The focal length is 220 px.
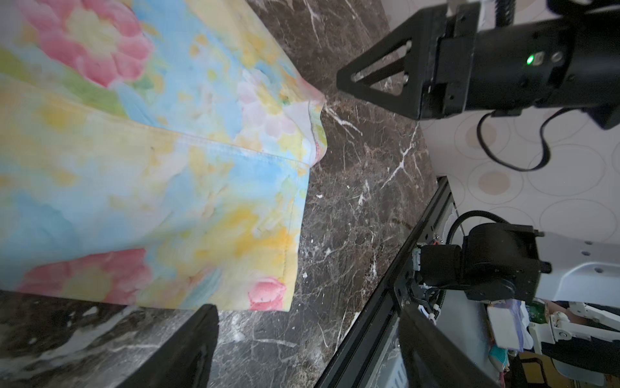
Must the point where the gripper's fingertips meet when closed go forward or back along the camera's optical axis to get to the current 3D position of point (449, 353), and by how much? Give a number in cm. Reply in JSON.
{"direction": "back", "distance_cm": 2.8}

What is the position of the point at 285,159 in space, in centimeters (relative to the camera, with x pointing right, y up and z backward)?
(-1.7, 2.4, -16.2)

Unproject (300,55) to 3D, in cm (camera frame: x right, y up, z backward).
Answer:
(-0.8, 16.0, -26.8)

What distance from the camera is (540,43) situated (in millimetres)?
147

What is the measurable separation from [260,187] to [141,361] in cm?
11.9

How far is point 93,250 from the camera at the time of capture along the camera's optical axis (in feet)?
0.315

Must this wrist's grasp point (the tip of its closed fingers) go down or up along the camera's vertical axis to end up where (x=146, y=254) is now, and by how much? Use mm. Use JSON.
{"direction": "up", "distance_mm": 20}

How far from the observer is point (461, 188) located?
1.887 feet

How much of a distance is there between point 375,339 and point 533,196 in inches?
20.08

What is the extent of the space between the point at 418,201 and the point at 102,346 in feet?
1.525

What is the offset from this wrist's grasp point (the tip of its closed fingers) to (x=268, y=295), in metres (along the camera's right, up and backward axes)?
(-0.027, -0.018, -0.064)

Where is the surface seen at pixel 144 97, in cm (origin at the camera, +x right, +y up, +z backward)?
(-8.7, 4.8, -11.5)

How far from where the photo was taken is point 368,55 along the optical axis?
7.10 inches

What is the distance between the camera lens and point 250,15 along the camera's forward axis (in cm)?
19.8

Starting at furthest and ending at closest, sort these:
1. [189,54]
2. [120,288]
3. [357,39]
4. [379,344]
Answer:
1. [357,39]
2. [379,344]
3. [189,54]
4. [120,288]

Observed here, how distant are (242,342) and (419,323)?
14.2cm

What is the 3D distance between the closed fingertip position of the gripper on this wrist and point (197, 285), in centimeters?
7.9

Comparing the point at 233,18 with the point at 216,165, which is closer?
the point at 216,165

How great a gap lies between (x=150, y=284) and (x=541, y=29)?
0.291 metres

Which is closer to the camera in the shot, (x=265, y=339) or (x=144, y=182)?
(x=144, y=182)

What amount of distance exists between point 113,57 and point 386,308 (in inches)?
13.91

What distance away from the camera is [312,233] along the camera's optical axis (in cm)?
23.5

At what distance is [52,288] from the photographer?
9.7 cm

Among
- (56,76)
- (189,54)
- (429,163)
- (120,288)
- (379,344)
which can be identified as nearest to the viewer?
(56,76)

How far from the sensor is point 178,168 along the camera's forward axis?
0.120m

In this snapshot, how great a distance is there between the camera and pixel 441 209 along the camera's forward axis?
0.512 m
